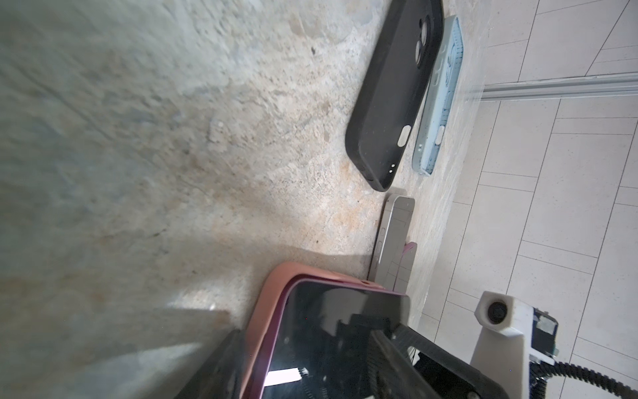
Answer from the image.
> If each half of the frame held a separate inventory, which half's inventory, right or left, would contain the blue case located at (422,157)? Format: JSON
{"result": "right"}
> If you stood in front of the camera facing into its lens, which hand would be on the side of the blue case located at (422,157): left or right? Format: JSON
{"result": "left"}
